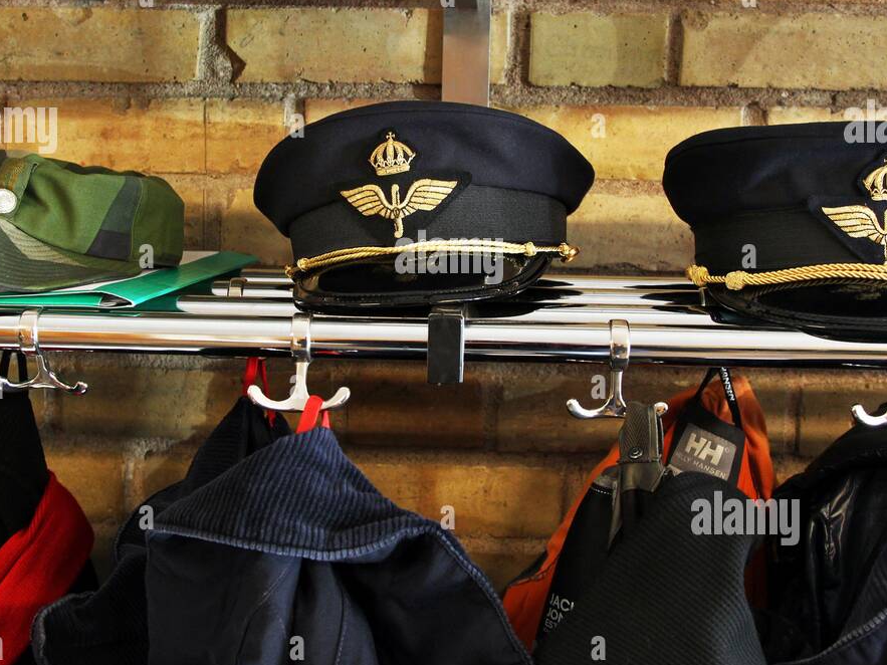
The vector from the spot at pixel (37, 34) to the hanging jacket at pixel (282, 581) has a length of 26.8 in.
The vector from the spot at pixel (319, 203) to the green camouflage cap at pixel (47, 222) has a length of 8.3 in.
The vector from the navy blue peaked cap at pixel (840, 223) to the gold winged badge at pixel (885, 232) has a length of 1.3 in.
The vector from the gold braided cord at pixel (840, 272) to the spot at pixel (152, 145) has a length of 26.7 in.
